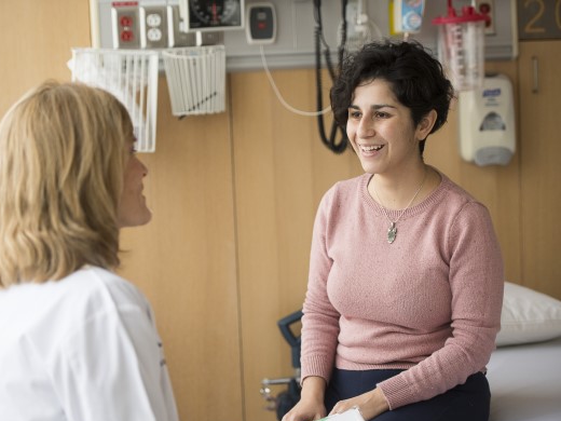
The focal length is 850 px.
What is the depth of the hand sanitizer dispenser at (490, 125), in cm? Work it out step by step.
Edges: (487, 74), (490, 165)
Real span ≈ 32.1 cm
Apparent span = √((490 − 487)² + (165 − 74)²) = 91 px
Distance from the camera = focal length × real span / apparent span = 850 × 32.1 / 91 = 299.8 cm
